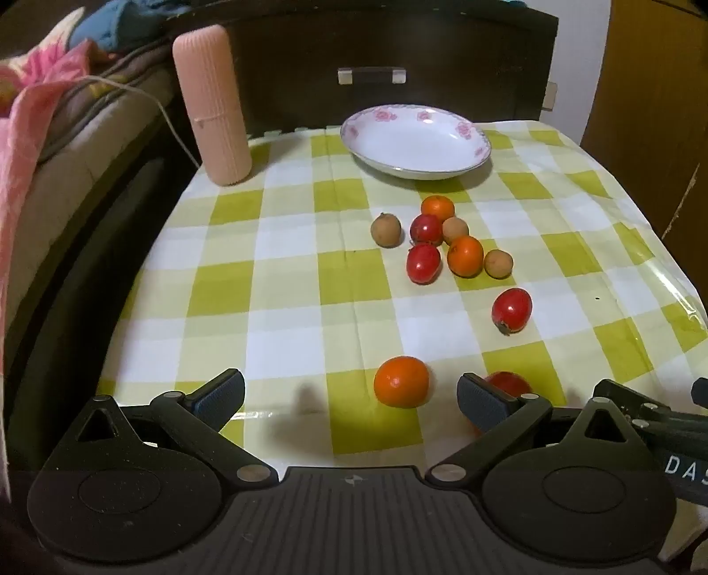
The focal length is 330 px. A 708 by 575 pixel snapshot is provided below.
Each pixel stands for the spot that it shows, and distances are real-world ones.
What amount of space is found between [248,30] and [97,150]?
0.254 metres

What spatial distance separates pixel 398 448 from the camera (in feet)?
0.622

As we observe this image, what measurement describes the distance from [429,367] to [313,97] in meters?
0.401

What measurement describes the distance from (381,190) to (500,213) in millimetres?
132

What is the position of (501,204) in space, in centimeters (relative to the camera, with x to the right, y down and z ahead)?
(16.5, -10.6, 33.3)

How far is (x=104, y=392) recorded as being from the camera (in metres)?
0.202

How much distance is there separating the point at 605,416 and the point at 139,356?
0.951 feet

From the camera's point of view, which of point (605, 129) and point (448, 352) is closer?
point (448, 352)

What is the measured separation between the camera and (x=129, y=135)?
11.40 inches

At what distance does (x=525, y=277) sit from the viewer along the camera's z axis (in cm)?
27.0

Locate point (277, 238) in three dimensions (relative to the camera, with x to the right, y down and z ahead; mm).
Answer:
(-72, -58, 305)

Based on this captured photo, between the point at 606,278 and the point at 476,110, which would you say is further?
the point at 476,110

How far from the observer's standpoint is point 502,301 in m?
0.230

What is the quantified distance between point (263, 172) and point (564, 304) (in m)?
0.364

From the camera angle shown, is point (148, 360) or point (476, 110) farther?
point (476, 110)

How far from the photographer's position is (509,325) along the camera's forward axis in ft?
0.743

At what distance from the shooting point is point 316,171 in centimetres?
37.6

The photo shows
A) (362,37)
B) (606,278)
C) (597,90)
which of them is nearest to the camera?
(606,278)

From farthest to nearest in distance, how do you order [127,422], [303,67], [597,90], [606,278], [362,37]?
1. [597,90]
2. [303,67]
3. [362,37]
4. [606,278]
5. [127,422]

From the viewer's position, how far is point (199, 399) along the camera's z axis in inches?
3.91

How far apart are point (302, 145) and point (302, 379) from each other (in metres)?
0.331

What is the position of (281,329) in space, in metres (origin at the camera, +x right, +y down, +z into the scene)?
(-0.054, 0.023, 0.245)

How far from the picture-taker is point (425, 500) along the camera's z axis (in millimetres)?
52
